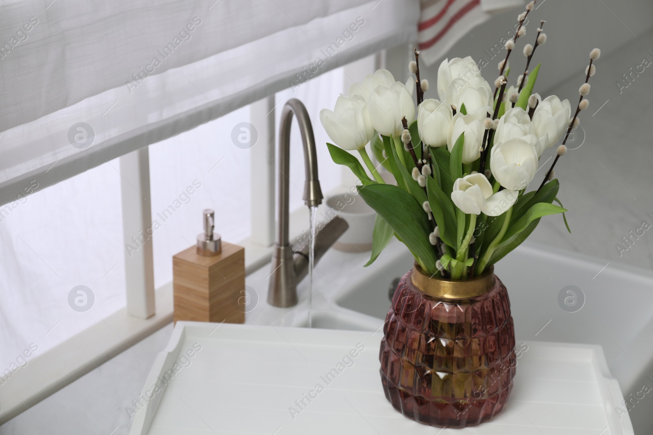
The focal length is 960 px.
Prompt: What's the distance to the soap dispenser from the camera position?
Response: The soap dispenser sits about 141.7 cm away.

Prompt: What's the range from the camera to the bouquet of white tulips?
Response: Approximately 107.4 cm.

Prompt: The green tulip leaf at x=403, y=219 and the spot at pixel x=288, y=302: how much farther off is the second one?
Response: The gap is 44.3 cm.

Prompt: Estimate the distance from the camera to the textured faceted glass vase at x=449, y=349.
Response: Roughly 114.0 cm from the viewpoint.

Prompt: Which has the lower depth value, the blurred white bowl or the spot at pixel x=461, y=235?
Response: It's the spot at pixel x=461, y=235.

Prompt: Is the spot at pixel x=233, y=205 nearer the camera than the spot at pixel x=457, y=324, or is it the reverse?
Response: The spot at pixel x=457, y=324, by the look of it.

